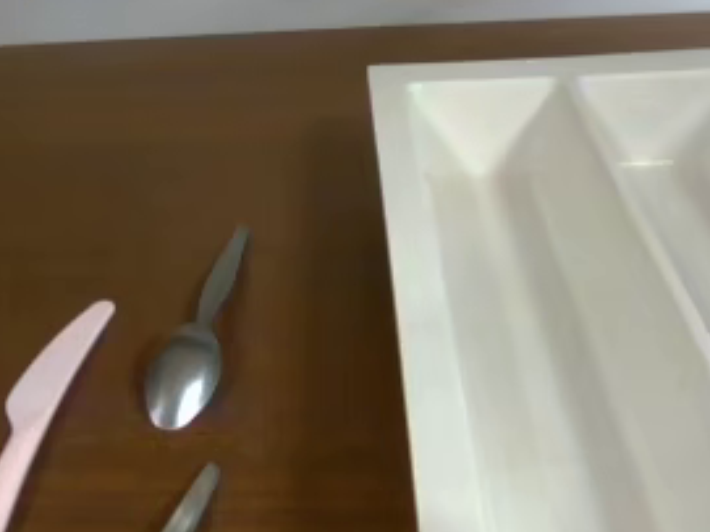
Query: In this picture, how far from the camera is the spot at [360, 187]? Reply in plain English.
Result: Measured from the camera, the spot at [360, 187] is 440mm away.
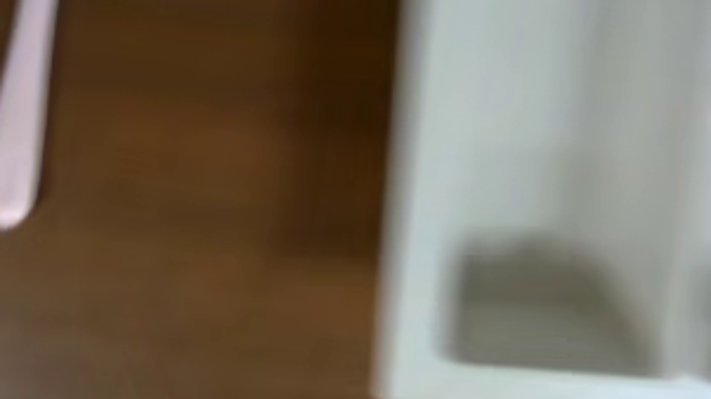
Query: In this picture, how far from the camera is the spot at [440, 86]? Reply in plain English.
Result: Measured from the camera, the spot at [440, 86] is 241mm away.
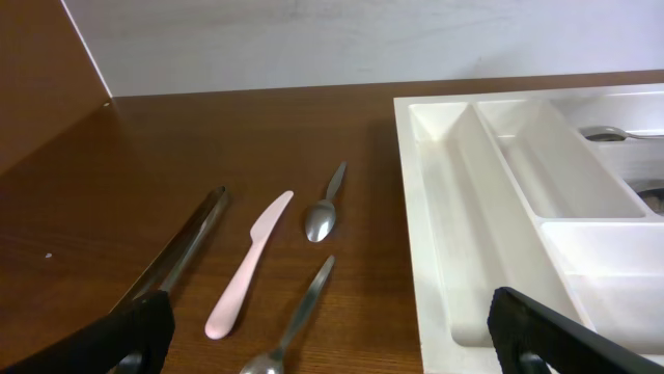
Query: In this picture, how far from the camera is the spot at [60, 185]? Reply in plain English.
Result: Measured from the camera, the spot at [60, 185] is 438mm away.
